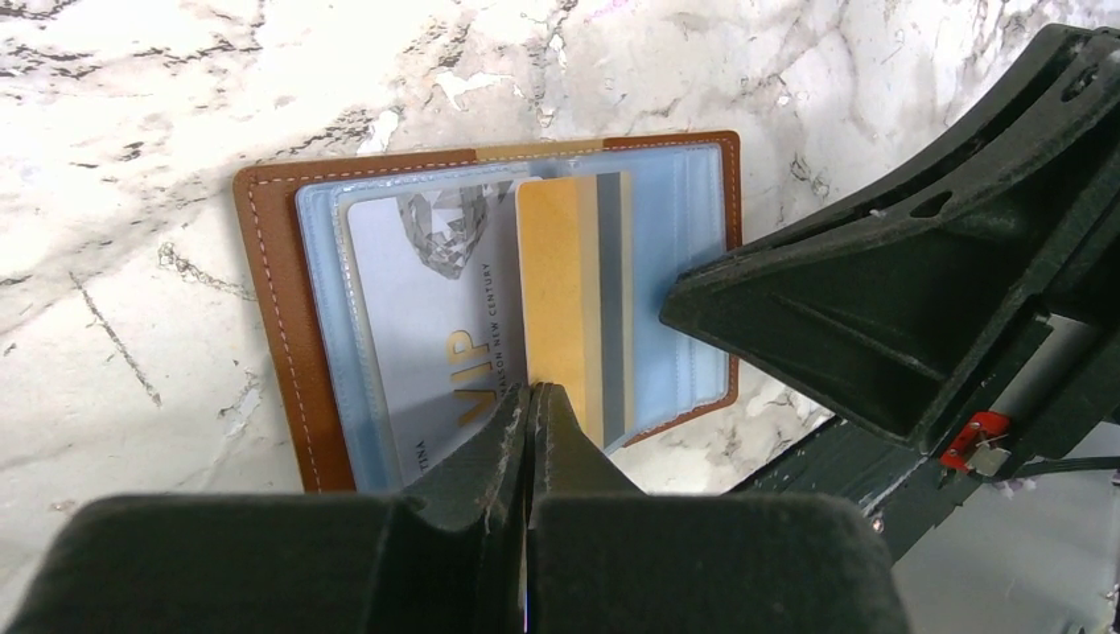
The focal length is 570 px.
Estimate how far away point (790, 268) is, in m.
0.15
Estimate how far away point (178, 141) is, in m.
0.12
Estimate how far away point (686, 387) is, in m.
0.21
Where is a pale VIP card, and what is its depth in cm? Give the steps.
Position in the image: (433, 238)
Edge pixels: (374, 344), (521, 313)
Size in the image = √((521 − 374)² + (344 − 313)²) = 150 px
Physical size ≈ 4.1 cm
Depth = focal length × physical size / size in the image = 570 × 4.1 / 150 = 15.6 cm
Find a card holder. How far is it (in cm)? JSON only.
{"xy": [293, 197], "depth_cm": 12.9}
